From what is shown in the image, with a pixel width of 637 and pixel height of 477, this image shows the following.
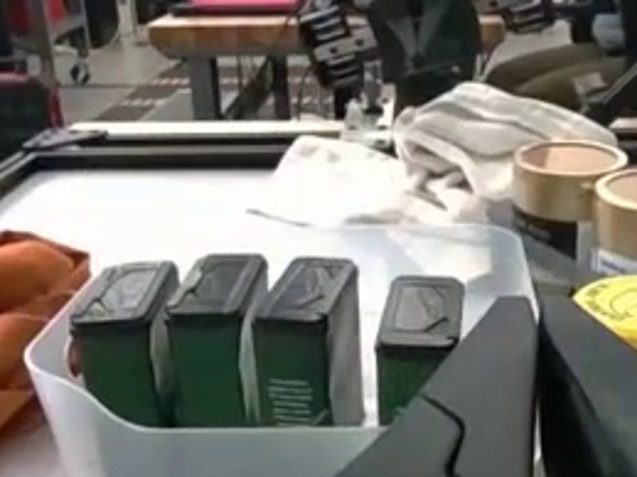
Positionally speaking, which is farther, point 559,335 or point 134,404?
point 134,404

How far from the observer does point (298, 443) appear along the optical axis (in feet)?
1.004

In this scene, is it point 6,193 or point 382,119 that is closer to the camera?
point 6,193

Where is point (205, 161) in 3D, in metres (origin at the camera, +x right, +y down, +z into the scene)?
(-0.104, -0.075, 0.789)

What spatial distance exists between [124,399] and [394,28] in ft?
1.062

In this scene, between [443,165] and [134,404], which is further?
[443,165]

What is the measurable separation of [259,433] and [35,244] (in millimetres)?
225

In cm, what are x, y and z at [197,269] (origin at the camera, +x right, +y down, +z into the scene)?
(-5.0, 1.3, 36.5)

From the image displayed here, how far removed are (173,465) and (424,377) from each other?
3.93 inches

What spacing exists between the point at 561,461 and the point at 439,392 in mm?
19

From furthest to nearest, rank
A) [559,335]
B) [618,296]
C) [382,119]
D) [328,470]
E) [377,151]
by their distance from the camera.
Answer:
[382,119], [377,151], [328,470], [618,296], [559,335]

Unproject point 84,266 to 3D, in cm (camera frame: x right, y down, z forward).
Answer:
(-13.3, 1.6, 49.9)

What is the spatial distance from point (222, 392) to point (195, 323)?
0.103 ft

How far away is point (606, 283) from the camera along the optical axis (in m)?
0.266

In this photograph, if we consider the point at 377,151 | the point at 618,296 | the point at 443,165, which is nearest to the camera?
the point at 618,296

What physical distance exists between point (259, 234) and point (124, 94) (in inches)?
170.23

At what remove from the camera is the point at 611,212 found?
0.970 feet

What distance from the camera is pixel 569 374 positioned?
80mm

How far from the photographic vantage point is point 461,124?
0.599 metres

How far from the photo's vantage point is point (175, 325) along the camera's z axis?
330mm

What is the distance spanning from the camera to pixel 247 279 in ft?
1.153

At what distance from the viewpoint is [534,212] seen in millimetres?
399

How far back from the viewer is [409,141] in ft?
1.980
